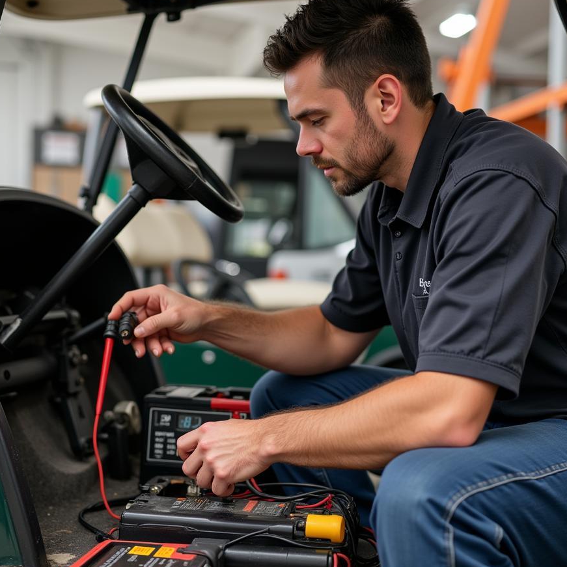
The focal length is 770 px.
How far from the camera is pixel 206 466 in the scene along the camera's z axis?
1.34m

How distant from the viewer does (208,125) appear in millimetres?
4883

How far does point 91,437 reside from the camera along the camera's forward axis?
6.70ft

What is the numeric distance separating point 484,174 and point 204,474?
0.71 meters

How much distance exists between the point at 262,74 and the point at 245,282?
966cm

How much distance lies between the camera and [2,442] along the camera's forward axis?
4.30 feet

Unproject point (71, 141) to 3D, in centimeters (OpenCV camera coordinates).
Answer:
(-326, -218, 1175)

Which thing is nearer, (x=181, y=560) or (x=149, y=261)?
(x=181, y=560)

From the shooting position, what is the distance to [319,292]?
3875 millimetres

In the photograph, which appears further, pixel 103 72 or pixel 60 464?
pixel 103 72

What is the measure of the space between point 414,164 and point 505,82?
353 inches

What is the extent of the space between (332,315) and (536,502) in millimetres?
846

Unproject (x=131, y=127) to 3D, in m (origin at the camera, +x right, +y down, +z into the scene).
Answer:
(-0.31, -0.32, 1.56)

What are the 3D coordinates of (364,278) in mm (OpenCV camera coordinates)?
(200, -13, 1913)

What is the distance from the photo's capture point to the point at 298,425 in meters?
1.29

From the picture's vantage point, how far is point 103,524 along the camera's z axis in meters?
1.67

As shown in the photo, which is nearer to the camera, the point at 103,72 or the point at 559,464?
the point at 559,464

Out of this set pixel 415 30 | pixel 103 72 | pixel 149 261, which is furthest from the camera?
pixel 103 72

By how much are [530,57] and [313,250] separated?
10.1 metres

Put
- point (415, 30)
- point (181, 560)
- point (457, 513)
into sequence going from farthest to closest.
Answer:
point (415, 30)
point (181, 560)
point (457, 513)

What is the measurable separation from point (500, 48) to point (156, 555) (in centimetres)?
1295

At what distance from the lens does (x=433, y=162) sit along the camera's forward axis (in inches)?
59.8

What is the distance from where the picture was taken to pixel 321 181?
426 centimetres
